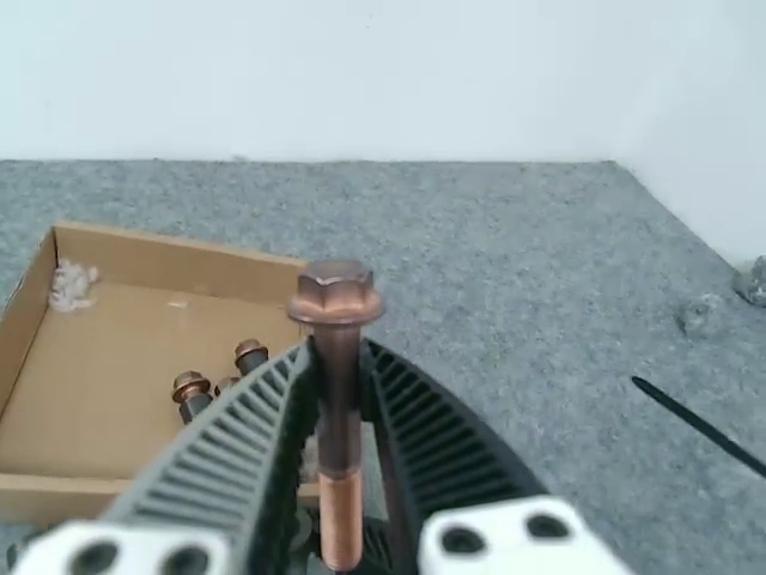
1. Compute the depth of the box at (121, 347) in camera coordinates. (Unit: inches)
12.2 in.
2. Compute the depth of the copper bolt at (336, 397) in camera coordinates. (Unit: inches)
4.6 in.
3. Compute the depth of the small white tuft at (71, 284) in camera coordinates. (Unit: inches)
12.3 in.
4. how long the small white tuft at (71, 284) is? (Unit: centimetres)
2.9 cm.
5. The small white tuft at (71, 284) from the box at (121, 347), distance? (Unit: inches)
1.9 in.
